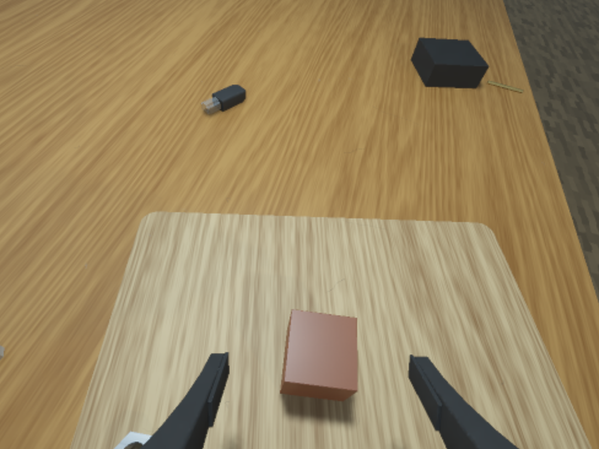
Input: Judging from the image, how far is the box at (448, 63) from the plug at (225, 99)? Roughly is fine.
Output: 0.25 meters
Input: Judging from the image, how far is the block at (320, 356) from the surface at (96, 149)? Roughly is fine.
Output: 0.25 meters
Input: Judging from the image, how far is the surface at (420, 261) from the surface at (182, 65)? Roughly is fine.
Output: 0.32 meters
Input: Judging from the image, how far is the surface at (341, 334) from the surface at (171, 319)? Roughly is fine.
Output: 0.11 meters
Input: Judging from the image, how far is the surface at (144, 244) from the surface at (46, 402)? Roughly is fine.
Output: 0.10 meters
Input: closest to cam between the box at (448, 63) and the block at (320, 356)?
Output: the block
